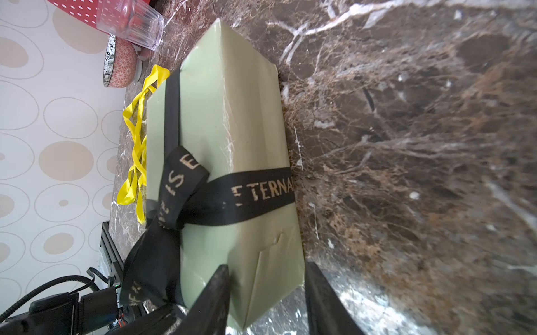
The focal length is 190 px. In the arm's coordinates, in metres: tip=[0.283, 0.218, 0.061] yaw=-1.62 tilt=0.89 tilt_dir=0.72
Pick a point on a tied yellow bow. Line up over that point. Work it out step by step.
Tied yellow bow: at (159, 74)
Spot straight below the gripper: (316, 249)
Gap right in the picture ≈ -0.274 m
Gap up in the picture ≈ 0.224 m
Picture right, in the arm's axes = (cos(yaw), sin(yaw)) = (cos(-1.62), sin(-1.62)) = (-0.049, -0.999)
Picture up, in the arm's axes = (-sin(yaw), cos(yaw)) = (0.999, -0.049)
Move = gap right × picture right + gap up × picture up = -0.274 × (-0.049, -0.999) + 0.224 × (0.999, -0.049) = (0.237, 0.263) m
Goal = tip + move = (0.283, 0.218) + (0.237, 0.263) = (0.520, 0.481) m
Length of the move = √(0.237² + 0.263²) = 0.354 m
Lined up already (within 0.02 m)? 0.354 ≥ 0.02, so no
